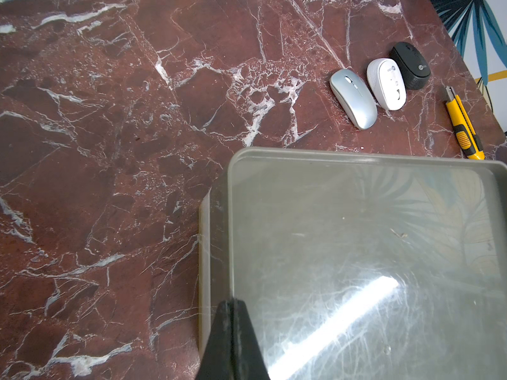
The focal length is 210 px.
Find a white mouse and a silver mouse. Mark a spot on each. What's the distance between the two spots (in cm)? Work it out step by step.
White mouse: at (384, 78), depth: about 39.3 cm
Silver mouse: at (353, 94), depth: about 37.6 cm
Offset across the image: about 7.7 cm
Depth offset = 39.3 - 37.6 = 1.7 cm
Distance = sqrt(offset across the image^2 + depth offset^2) = sqrt(7.7^2 + 1.7^2) = 7.9 cm
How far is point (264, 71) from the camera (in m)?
0.371
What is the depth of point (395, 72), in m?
0.398
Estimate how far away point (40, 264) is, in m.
0.260
